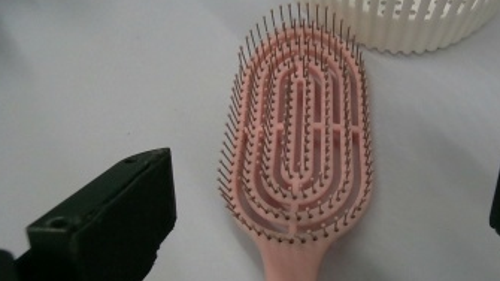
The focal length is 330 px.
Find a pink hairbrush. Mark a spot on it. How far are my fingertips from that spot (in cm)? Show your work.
Where the fingertips would meet: at (325, 153), depth ≈ 11.2 cm
Pink hairbrush: at (296, 168), depth ≈ 15.6 cm
Ahead = object depth - fingertip depth = 15.6 - 11.2 = 4.4 cm
Right of the fingertips ≈ -1.0 cm
Down from the fingertips ≈ 1.0 cm
Total distance = √(ahead² + right² + down²) = √(4.4² + (-1.0)² + 1.0²) = 4.6 cm
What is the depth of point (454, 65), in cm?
18.7
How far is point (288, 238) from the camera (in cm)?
13.4
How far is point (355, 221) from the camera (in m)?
0.141
